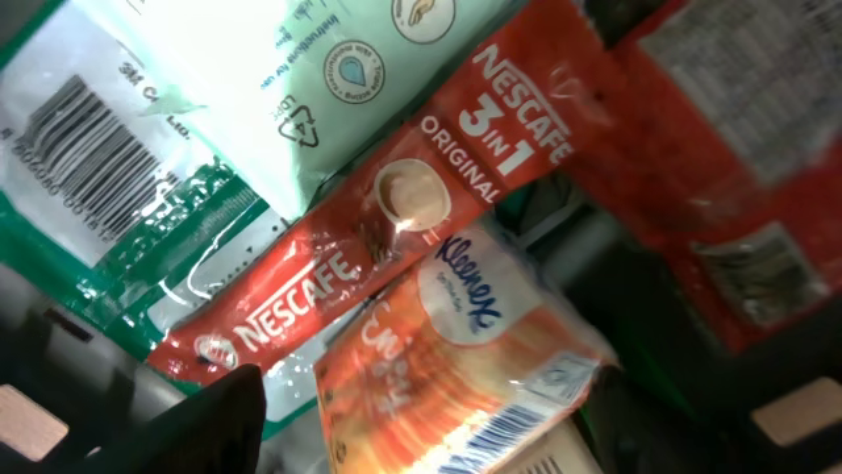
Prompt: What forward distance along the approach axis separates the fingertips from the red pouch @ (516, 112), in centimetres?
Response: 2.2 centimetres.

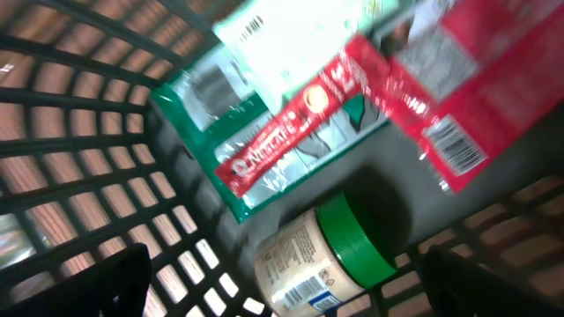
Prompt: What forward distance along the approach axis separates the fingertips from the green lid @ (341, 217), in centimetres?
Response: 7.8 centimetres.

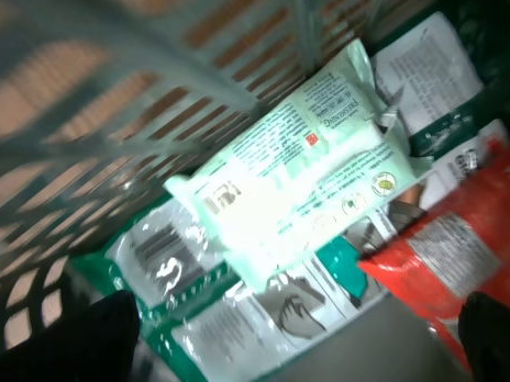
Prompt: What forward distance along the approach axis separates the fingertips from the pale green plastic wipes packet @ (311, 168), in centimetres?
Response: 10.4 centimetres.

